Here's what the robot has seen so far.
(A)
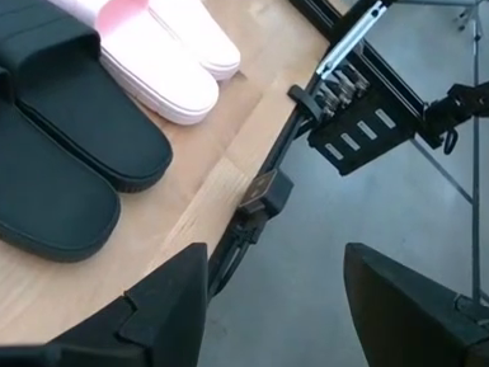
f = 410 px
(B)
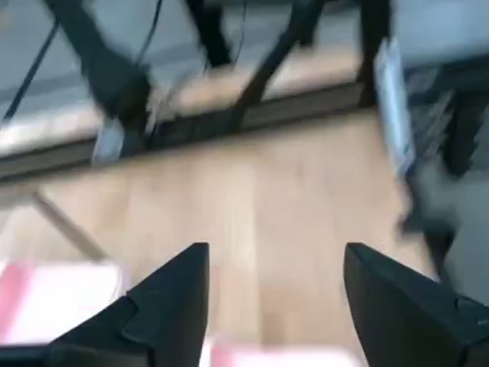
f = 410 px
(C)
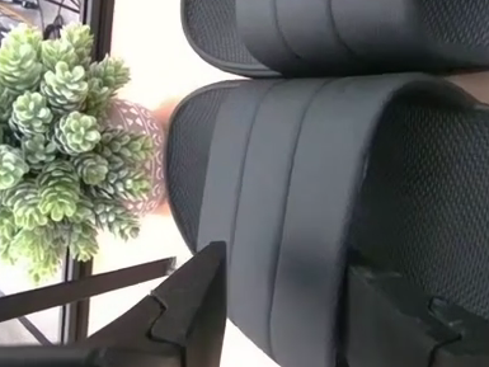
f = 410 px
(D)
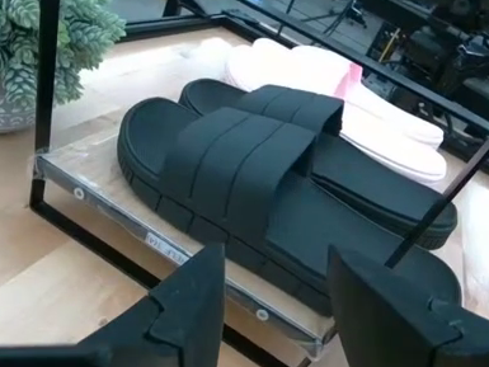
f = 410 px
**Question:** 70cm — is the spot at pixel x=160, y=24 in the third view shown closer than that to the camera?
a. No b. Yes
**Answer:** b

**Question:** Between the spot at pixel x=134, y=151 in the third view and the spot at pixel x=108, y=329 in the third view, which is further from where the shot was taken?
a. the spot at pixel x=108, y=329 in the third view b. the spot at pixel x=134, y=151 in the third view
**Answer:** b

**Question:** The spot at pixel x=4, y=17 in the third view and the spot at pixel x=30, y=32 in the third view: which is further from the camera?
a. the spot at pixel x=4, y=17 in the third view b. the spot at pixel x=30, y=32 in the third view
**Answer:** a

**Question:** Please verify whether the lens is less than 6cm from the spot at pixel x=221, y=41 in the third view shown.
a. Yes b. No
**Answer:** b

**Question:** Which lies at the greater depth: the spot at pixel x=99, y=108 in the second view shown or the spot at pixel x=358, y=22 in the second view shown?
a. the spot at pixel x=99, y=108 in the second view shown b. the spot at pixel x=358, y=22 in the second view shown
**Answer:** a

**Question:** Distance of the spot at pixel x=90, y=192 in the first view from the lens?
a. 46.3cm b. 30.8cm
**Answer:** b

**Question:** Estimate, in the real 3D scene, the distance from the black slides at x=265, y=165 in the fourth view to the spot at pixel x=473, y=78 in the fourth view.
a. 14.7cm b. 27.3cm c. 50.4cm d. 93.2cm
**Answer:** d

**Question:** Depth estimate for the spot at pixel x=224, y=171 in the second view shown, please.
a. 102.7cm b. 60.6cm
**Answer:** b

